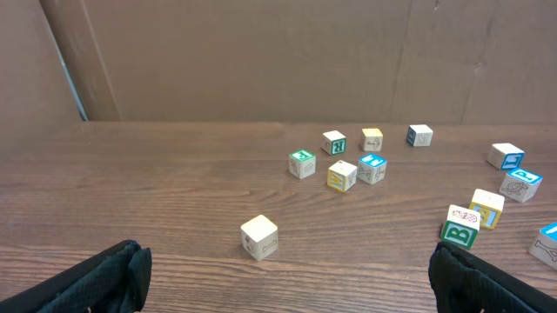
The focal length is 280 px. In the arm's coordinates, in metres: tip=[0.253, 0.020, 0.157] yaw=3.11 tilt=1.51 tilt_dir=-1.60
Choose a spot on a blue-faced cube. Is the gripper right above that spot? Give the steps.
Blue-faced cube: at (523, 181)
Where the gripper would land: below the picture
Gap right in the picture ~ 0.311 m
Gap up in the picture ~ 0.232 m
Picture right, in the arm's axes = (cos(yaw), sin(yaw)) = (cos(3.11), sin(3.11)) = (-1.000, 0.032)
Picture up, in the arm's axes = (-sin(yaw), cos(yaw)) = (-0.032, -1.000)
Move = gap right * picture right + gap up * picture up = 0.311 * (-1.000, 0.032) + 0.232 * (-0.032, -1.000) = (-0.318, -0.222) m
Goal = tip + move = (0.253, 0.020) + (-0.318, -0.222) = (-0.065, -0.202) m
Distance to move = sqrt((-0.318)**2 + (-0.222)**2) = 0.388 m
Lined up (within 0.02 m)? 0.388 >= 0.02, so no
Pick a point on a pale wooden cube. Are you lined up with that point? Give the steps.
Pale wooden cube: at (259, 230)
Where the gripper would land: below the picture
Gap right in the picture ~ -0.022 m
Gap up in the picture ~ 0.154 m
Picture right, in the arm's axes = (cos(yaw), sin(yaw)) = (cos(3.11), sin(3.11)) = (-1.000, 0.032)
Picture up, in the arm's axes = (-sin(yaw), cos(yaw)) = (-0.032, -1.000)
Move = gap right * picture right + gap up * picture up = -0.022 * (-1.000, 0.032) + 0.154 * (-0.032, -1.000) = (0.017, -0.155) m
Goal = tip + move = (0.253, 0.020) + (0.017, -0.155) = (0.270, -0.135) m
Distance to move = sqrt(0.017**2 + (-0.155)**2) = 0.156 m
Lined up (within 0.02 m)? 0.156 >= 0.02, so no
